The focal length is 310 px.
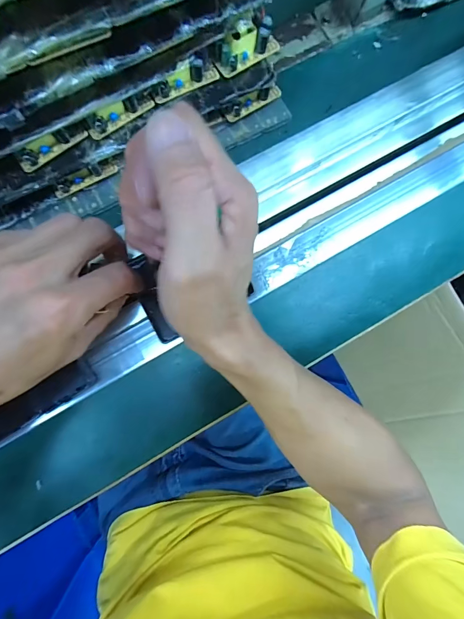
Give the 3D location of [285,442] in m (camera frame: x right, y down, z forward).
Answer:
(0.042, 0.105, 0.248)

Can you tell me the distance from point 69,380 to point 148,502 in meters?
0.248

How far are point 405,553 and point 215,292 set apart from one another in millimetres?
221

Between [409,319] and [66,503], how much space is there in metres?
0.446

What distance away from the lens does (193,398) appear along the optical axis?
0.327 meters

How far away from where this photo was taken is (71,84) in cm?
23.2

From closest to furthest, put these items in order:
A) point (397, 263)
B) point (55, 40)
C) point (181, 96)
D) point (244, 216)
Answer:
point (244, 216) → point (55, 40) → point (181, 96) → point (397, 263)

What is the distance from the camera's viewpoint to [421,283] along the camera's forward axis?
344mm

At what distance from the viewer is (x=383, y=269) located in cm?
34.3

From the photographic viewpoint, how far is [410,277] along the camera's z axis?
1.130 ft

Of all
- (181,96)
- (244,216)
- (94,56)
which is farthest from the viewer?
(181,96)

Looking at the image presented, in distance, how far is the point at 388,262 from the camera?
0.343 m

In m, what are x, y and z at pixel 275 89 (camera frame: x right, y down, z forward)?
(0.045, -0.227, 0.324)

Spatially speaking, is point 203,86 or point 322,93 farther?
point 322,93

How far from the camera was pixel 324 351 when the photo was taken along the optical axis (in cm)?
32.6

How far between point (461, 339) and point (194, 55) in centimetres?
41.5

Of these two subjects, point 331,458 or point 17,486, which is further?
point 17,486

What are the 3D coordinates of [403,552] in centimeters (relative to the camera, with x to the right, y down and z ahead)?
(11.6, 16.5, 21.4)

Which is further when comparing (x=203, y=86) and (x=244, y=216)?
(x=203, y=86)

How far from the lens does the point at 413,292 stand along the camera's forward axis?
0.343 meters

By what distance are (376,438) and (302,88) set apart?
1.191 ft

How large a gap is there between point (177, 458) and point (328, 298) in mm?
295

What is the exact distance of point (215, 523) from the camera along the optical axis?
362 mm
